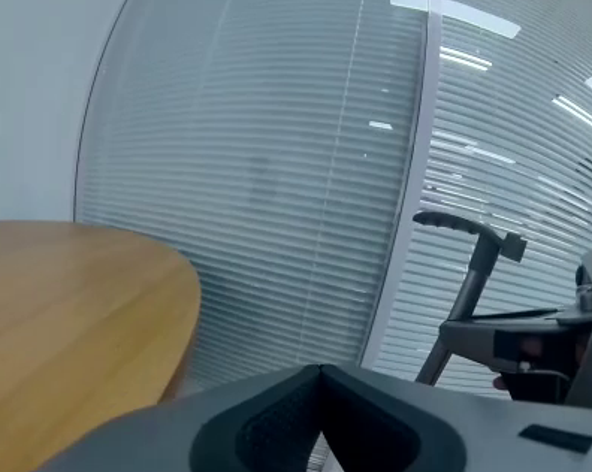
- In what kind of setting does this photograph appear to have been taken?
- An indoor, office-like room
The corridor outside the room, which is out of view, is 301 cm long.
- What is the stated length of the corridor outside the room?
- 301 cm
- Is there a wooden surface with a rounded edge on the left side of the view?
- Yes, there is.
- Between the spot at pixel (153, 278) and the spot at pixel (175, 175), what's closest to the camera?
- The spot at pixel (153, 278)
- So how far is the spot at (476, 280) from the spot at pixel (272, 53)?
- 60.3 cm
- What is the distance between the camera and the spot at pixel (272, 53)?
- 46.7 cm
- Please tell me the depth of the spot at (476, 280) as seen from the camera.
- 14.9 cm
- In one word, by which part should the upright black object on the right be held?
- Handle
